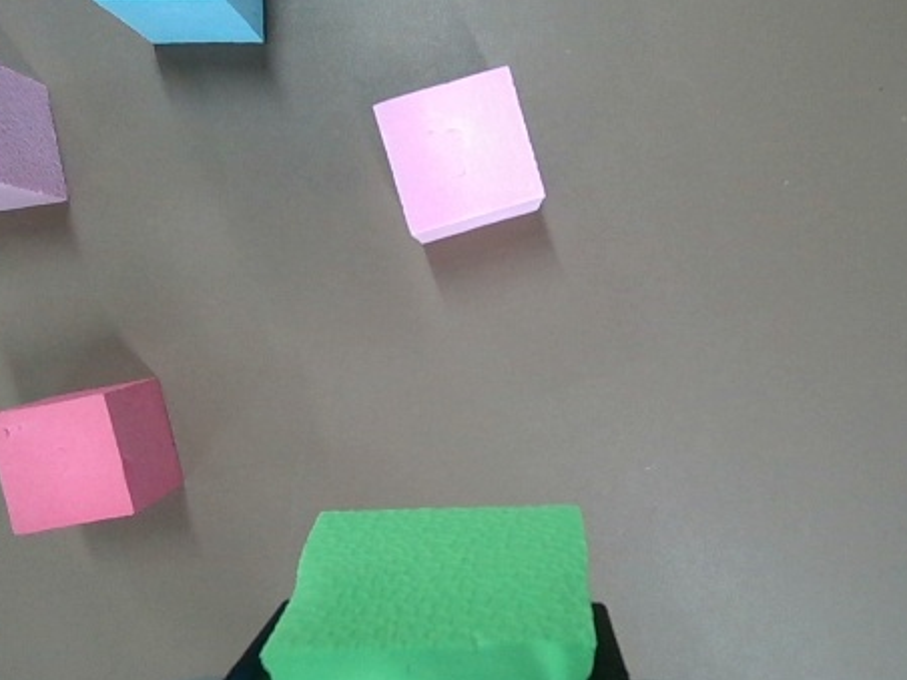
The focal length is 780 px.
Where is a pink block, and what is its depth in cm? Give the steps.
Location: (458, 151)
Edges: (440, 85), (481, 226)
Size in pixels = sqrt((481 - 440)^2 + (226 - 85)^2) = 147 px
True size: about 6.4 cm
Depth = focal length * true size / size in pixels = 780 * 6.4 / 147 = 34.0 cm
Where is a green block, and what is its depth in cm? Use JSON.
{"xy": [438, 638], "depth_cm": 12.5}
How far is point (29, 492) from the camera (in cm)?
36.4
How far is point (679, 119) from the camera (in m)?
0.400
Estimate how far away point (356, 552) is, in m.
0.153
